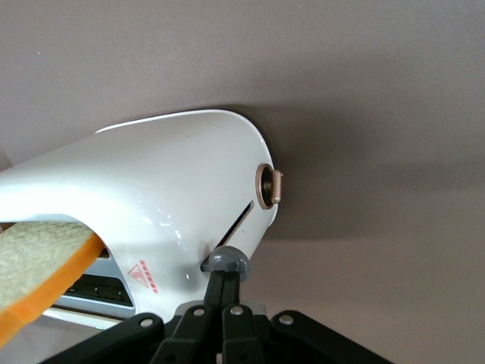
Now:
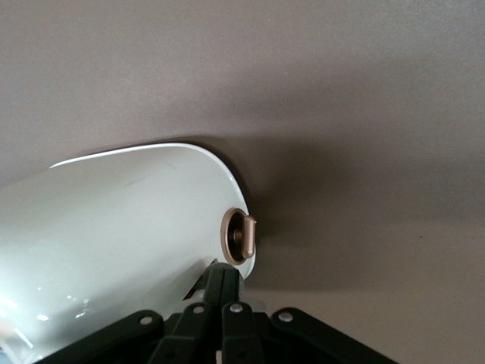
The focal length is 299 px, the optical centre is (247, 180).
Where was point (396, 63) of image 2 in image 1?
[402, 44]
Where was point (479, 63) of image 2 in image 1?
[468, 45]
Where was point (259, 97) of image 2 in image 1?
[287, 71]
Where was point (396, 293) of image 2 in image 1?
[394, 237]
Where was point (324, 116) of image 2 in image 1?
[341, 88]
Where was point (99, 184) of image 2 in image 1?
[164, 137]
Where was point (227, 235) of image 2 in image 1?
[260, 184]
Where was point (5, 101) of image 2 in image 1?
[53, 73]
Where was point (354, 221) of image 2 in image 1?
[362, 177]
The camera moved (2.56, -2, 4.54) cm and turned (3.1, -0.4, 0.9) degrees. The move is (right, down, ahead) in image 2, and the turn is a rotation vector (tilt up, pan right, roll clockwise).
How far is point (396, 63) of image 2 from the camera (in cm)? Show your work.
Same point in image 1: (402, 44)
Lens distortion: small
Corrected for the turn = (402, 44) rotated by (-3.1, 0.4, -0.9) degrees = (399, 60)
Shift in x = 399 - 396 = 3 px, too small to triangulate
Estimated depth ~ 17.2 cm
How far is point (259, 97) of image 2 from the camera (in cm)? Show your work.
Same point in image 1: (287, 71)
Lens distortion: small
Corrected for the turn = (287, 71) rotated by (-3.1, 0.4, -0.9) degrees = (287, 88)
Shift in x = 287 - 259 = 28 px
Pixels from centre = 287 - 247 = 40 px
Depth = (focal length * move right - pixels from centre * move ahead) / shift = (299 * 2.56 - 40 * 4.54) / 28 = (765.44 - 181.6) / 28 = 583.84 / 28 = 20.9 cm
